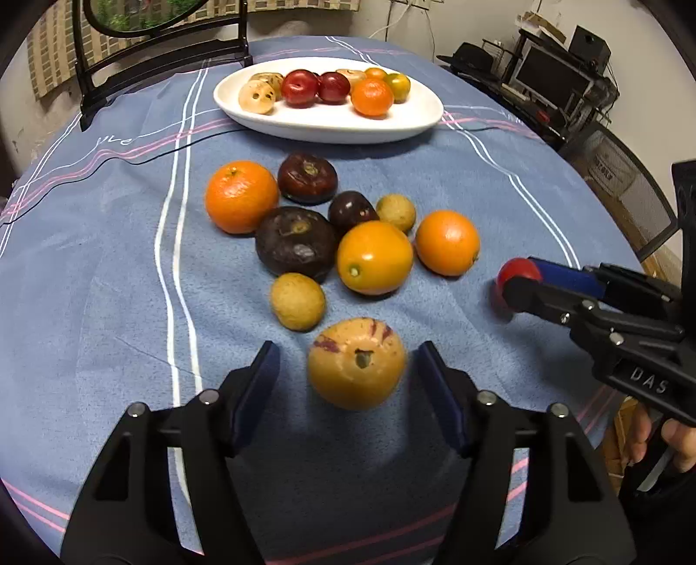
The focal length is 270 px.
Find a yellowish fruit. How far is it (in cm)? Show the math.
Location: (298, 303)
Edge pixels: (281, 275), (313, 326)
Span in pixels = √((313 - 281)² + (326 - 275)²) = 60 px
Real span ≈ 2.8 cm
Depth = focal length × real span / span in pixels = 270 × 2.8 / 60 = 12.6 cm
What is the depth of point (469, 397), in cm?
7.5
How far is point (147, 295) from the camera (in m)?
0.12
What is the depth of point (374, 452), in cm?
10.0
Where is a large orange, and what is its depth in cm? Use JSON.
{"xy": [242, 191], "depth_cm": 13.4}
